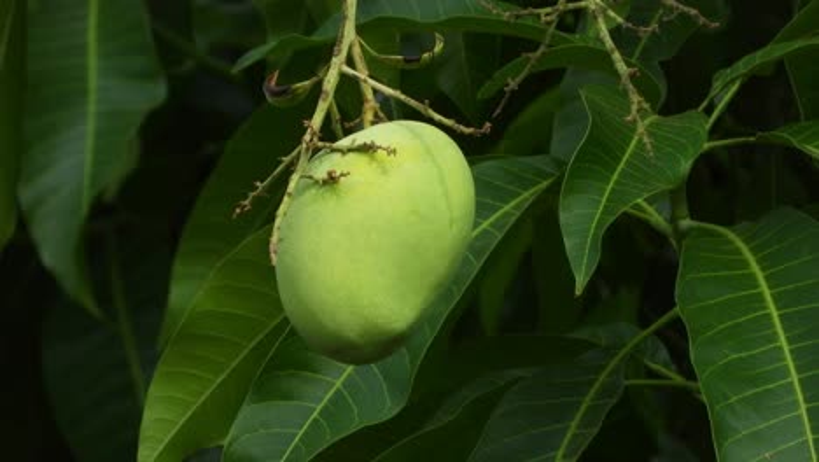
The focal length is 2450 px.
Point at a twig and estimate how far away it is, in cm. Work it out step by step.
Position in the image: (417, 105)
Opposite edges: (342, 69), (485, 133)
Size in the image = sqrt((485 - 342)**2 + (133 - 69)**2) = 157 px
Actual size ~ 6.6 cm
Distance from the camera = focal length * actual size / size in the image = 2450 * 6.6 / 157 = 103.0 cm
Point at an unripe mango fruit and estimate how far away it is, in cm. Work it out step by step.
Position in the image: (373, 238)
Opposite edges: (317, 350), (431, 126)
Size in the image = sqrt((431 - 317)**2 + (350 - 126)**2) = 251 px
Actual size ~ 10.0 cm
Distance from the camera = focal length * actual size / size in the image = 2450 * 10.0 / 251 = 97.6 cm
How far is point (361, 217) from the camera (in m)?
0.97
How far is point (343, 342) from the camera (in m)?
0.97
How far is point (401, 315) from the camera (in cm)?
97.5
